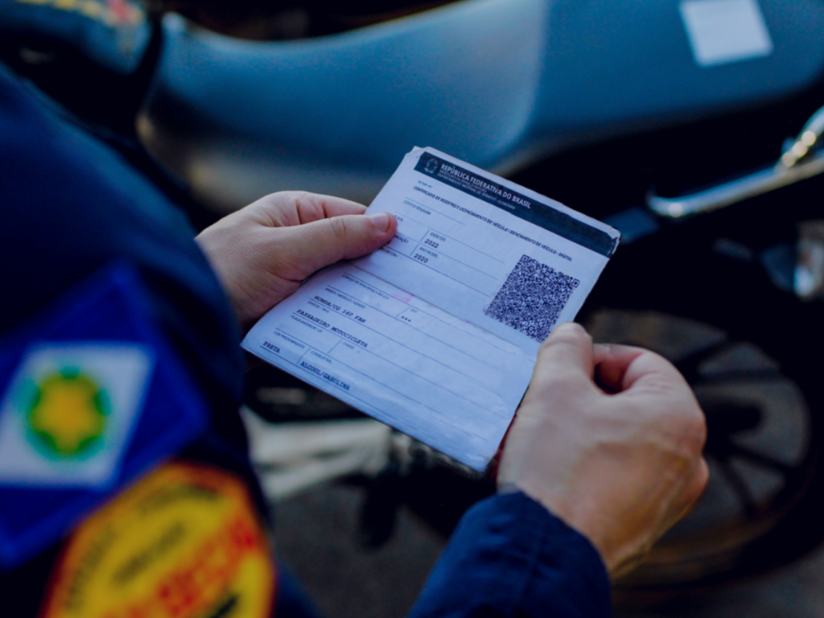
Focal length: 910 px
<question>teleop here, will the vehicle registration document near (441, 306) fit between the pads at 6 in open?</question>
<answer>yes</answer>
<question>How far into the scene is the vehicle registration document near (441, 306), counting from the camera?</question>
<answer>15.1 in</answer>
